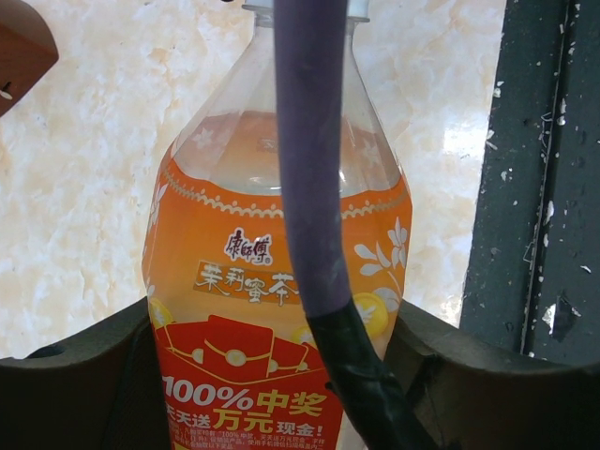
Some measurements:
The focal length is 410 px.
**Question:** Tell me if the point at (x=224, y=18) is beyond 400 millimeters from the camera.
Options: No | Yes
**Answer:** No

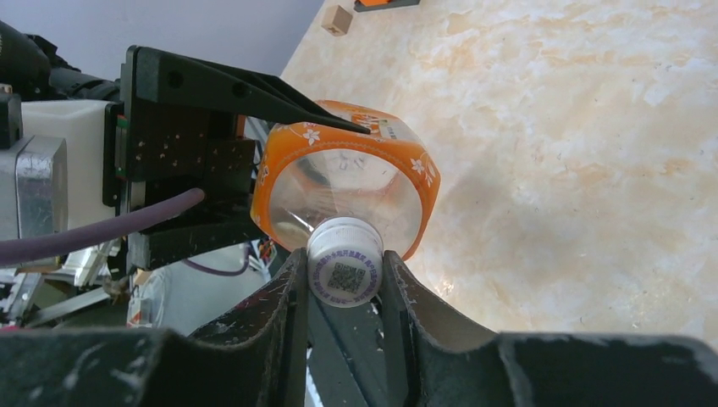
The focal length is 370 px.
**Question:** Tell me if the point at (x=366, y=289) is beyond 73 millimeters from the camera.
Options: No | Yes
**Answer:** Yes

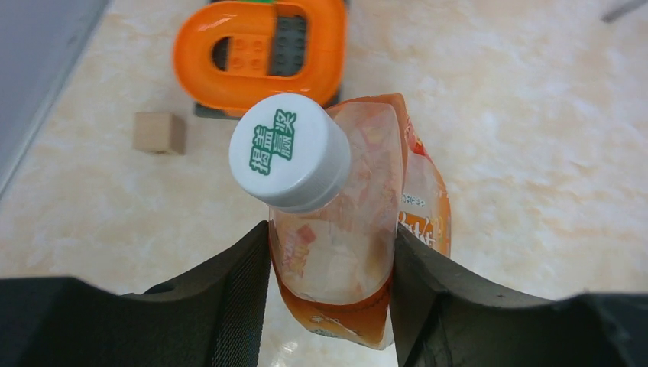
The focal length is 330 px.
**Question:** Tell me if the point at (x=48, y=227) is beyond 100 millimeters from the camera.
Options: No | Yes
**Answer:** Yes

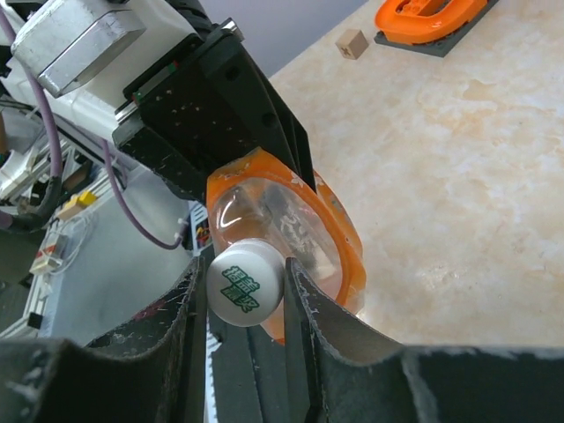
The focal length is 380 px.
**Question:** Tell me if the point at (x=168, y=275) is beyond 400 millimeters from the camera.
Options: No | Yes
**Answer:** Yes

